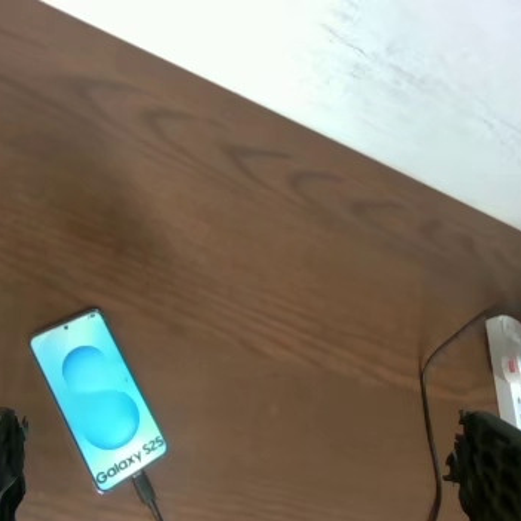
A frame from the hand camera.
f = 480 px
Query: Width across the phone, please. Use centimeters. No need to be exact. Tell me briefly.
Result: Around 7 centimetres across.
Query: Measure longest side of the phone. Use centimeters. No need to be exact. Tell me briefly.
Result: Estimated 15 centimetres.
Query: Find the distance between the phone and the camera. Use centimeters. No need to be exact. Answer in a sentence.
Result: That's 42 centimetres.
